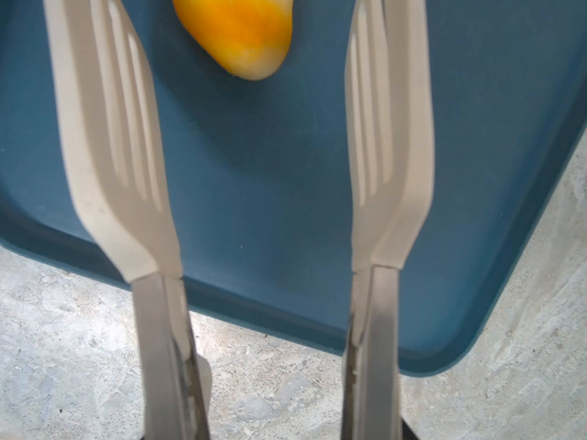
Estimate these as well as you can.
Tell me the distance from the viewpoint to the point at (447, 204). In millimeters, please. 173 mm
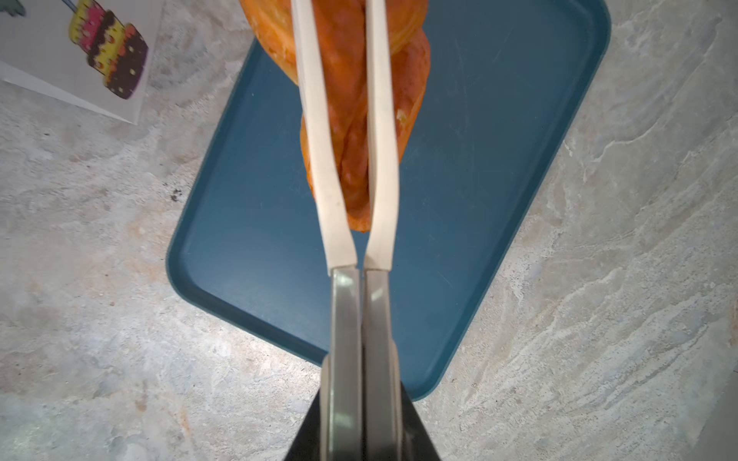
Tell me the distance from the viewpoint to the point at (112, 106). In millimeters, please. 200 mm
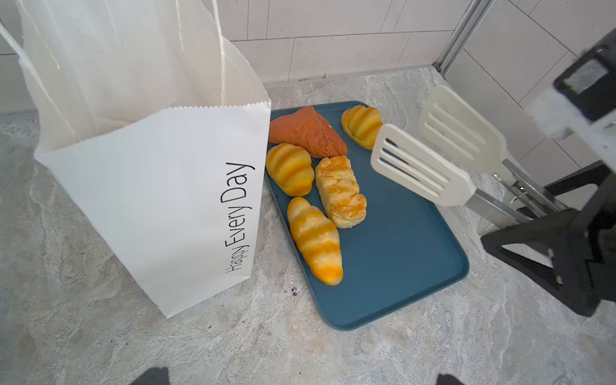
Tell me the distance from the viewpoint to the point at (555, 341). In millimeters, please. 438 mm
